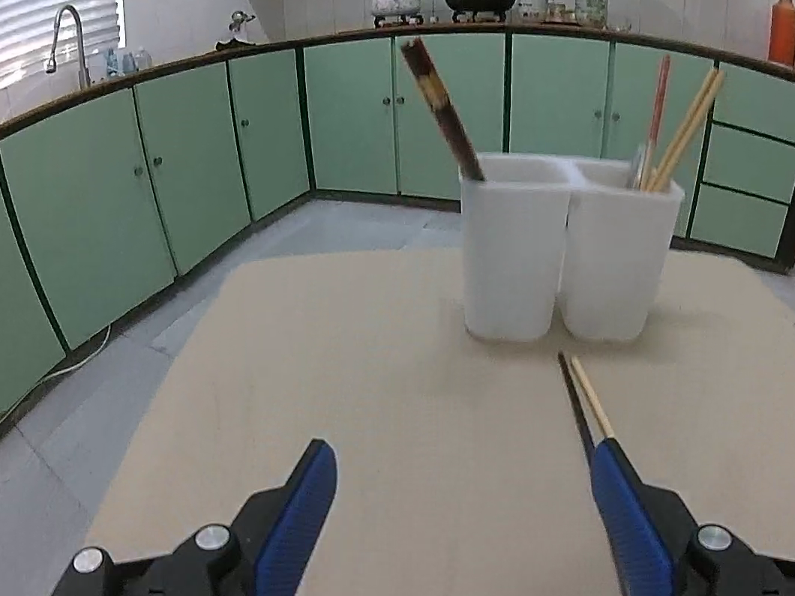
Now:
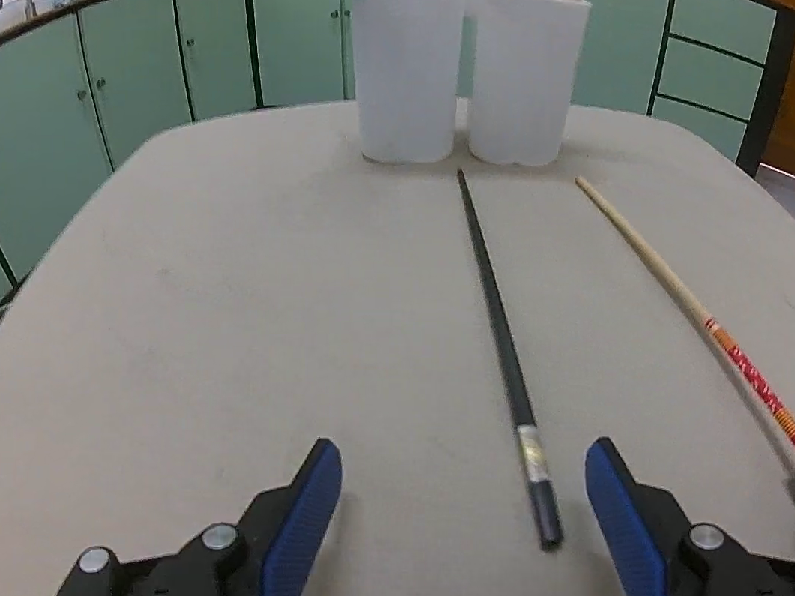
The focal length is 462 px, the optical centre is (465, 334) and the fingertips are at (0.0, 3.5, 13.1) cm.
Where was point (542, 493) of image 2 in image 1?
out of view
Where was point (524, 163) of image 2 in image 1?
[614, 339]
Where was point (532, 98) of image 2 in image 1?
[626, 281]
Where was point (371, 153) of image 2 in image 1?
[476, 330]
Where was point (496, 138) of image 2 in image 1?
[591, 317]
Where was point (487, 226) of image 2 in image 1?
[594, 420]
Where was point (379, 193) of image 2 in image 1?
[486, 377]
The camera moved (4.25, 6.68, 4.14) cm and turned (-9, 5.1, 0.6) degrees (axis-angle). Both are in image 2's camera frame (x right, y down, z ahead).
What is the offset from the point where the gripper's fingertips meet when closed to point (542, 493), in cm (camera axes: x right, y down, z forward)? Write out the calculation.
In image 1: out of view, so can't triangulate
Depth by eye ≈ 13.0 cm
Right of the camera ≈ 2.3 cm
Down from the camera ≈ 4.7 cm
From the fingertips = (right, down, depth) − fingertips = (2.3, 4.7, 13.0) − (0.0, 3.5, 13.1) = (2.3, 1.2, -0.1) cm
Between the fingers? maybe
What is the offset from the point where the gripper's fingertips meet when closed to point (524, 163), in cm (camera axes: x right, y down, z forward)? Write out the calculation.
In image 1: (614, 339)
Lens distortion: too large to triangulate
Depth by eye ≈ 30.2 cm
Right of the camera ≈ 4.1 cm
Down from the camera ≈ -11.8 cm
From the fingertips = (right, down, depth) − fingertips = (4.1, -11.8, 30.2) − (0.0, 3.5, 13.1) = (4.1, -15.3, 17.1) cm
Between the fingers? no
